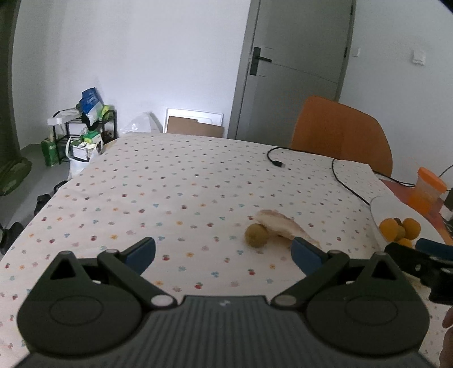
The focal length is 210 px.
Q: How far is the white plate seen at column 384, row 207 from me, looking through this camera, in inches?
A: Its depth is about 12.1 in.
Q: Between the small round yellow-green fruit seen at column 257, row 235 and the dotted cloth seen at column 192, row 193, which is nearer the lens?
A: That's the small round yellow-green fruit.
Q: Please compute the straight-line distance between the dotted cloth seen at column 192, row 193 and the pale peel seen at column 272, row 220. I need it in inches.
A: approx 5.1 in
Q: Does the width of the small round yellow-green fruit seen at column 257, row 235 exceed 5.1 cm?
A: no
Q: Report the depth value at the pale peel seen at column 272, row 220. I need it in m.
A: Looks like 0.234 m.
